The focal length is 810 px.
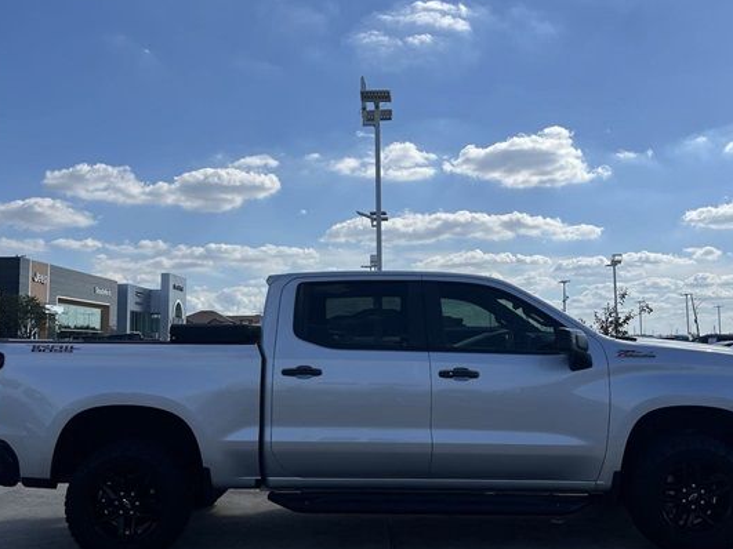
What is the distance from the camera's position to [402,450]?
5516mm

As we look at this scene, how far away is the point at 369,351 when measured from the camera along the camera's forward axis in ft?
18.6

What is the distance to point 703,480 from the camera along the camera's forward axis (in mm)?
5557

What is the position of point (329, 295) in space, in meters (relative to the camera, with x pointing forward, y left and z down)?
(5.94, 0.27, 0.16)

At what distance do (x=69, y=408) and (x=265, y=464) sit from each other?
4.60ft

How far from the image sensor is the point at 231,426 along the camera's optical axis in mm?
5593

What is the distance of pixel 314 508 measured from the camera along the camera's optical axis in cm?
544

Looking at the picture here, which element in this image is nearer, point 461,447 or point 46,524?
point 461,447

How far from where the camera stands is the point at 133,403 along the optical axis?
18.4 ft

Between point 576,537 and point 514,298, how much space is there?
6.71 ft

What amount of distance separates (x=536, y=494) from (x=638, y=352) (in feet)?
4.02

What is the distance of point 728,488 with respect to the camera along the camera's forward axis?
551 cm

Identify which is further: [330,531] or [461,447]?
[330,531]

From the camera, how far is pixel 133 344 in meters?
5.76

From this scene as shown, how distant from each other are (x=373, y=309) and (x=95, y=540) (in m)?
2.47

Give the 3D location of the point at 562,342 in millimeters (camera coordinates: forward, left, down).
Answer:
(5424, -1316, 460)

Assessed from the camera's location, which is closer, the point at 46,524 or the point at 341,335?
the point at 341,335

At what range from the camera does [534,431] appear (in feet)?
18.1

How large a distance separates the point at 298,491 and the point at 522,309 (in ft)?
6.69

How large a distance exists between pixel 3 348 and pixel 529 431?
12.2 ft

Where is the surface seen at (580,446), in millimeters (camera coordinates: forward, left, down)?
(5523, -1463, 1176)
